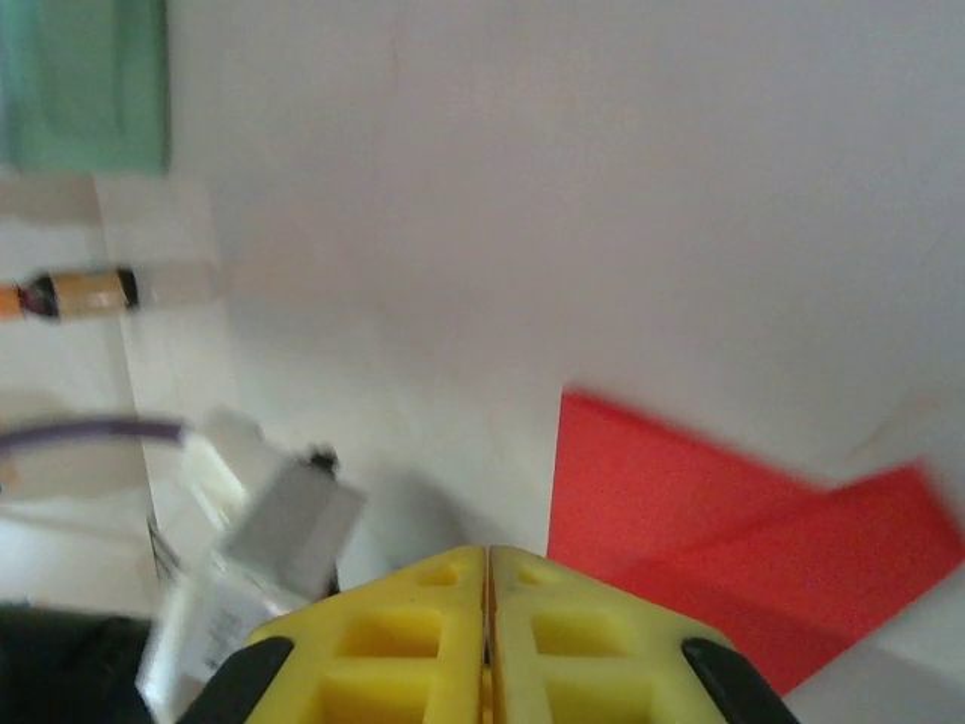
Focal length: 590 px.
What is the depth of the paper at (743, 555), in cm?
13.2
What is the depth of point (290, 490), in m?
0.141
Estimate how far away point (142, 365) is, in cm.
57.4
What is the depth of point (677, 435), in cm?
13.0
